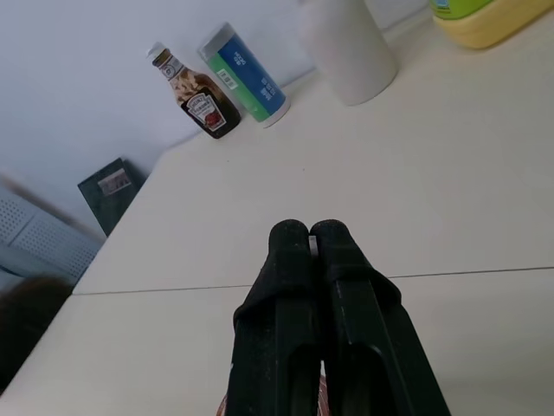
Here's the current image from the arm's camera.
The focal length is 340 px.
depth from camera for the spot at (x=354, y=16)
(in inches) 13.2
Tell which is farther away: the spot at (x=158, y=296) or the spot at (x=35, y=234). spot at (x=35, y=234)
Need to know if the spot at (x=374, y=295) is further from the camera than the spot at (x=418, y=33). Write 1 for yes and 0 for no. 0
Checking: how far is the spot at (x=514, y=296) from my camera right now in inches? 6.9
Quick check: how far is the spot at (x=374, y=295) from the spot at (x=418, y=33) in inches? 17.5
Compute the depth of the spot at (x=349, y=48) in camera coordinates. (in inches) 13.7
